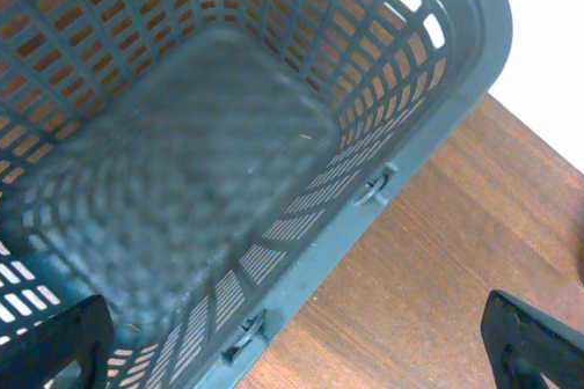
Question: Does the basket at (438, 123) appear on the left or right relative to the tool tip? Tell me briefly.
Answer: To bring the tool in line with the basket at (438, 123), nudge it right.

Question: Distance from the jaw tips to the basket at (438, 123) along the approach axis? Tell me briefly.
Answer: The approach depth from the fingertips to the basket at (438, 123) is about 127 millimetres.

